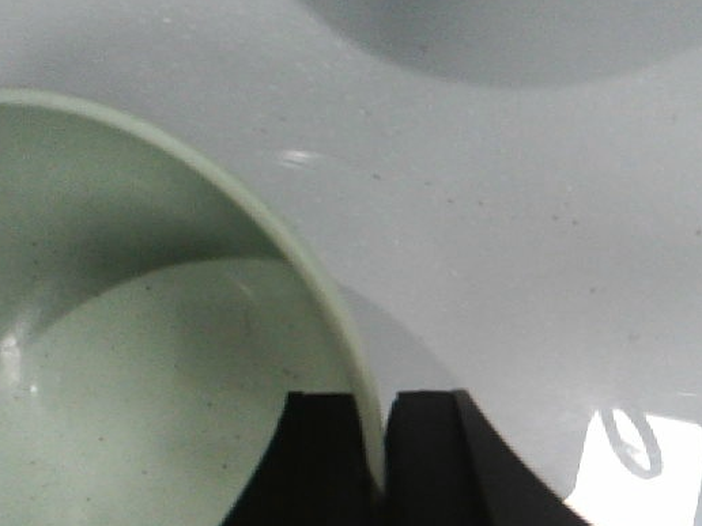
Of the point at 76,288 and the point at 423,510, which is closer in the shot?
the point at 423,510

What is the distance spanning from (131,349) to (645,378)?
0.13 metres

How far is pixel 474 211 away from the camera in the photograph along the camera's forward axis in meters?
0.17

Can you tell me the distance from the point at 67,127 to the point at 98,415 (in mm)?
67

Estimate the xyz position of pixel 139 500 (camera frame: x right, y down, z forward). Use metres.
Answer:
(-0.049, 0.055, 0.156)

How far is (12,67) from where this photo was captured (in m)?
0.20

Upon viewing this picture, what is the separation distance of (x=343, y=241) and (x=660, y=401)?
0.09 m

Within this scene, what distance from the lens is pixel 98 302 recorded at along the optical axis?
15.9cm

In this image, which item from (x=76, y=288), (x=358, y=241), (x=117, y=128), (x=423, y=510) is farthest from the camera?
(x=358, y=241)

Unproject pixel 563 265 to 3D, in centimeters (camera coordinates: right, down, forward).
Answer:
(5.4, 0.1, 16.9)

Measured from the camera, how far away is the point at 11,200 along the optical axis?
0.14 metres

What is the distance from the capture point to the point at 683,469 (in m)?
0.17

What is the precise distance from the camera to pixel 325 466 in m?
0.09

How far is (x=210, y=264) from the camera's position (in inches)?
6.10

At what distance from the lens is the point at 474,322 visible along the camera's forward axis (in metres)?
0.17

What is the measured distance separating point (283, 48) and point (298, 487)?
0.417ft

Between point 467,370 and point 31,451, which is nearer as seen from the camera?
point 31,451

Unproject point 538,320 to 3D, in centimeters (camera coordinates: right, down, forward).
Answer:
(4.8, 1.5, 17.2)

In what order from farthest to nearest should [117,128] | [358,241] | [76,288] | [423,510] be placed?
1. [358,241]
2. [76,288]
3. [117,128]
4. [423,510]

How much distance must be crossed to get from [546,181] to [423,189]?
3.1 centimetres

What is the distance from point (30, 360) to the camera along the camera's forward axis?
0.525 feet

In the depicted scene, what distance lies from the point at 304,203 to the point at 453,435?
9.6cm
